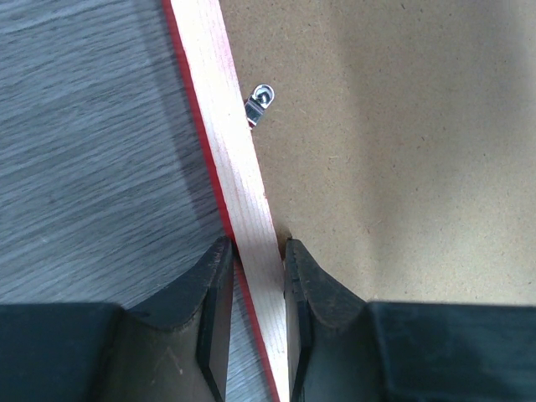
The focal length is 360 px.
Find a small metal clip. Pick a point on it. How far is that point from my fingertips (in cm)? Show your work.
Where the fingertips would meet: pixel (256, 246), depth ≈ 14.9 cm
Small metal clip: pixel (261, 96), depth ≈ 14.0 cm
Ahead = object depth - fingertip depth = 14.0 - 14.9 = -0.9 cm
Right of the fingertips ≈ 0.2 cm
Down from the fingertips ≈ -5.9 cm
Total distance = √(ahead² + right² + down²) = √((-0.9)² + 0.2² + (-5.9)²) = 6.0 cm
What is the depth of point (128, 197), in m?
0.134
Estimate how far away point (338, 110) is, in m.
0.151
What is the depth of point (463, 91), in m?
0.168
